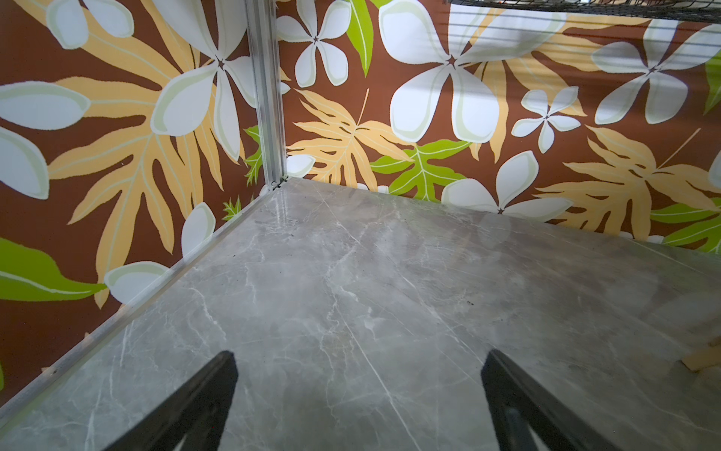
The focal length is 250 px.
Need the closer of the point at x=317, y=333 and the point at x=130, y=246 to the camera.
the point at x=317, y=333
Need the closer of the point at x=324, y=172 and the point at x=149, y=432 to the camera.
the point at x=149, y=432
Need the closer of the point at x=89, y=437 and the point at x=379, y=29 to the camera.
the point at x=89, y=437
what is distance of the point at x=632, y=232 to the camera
46.5 cm
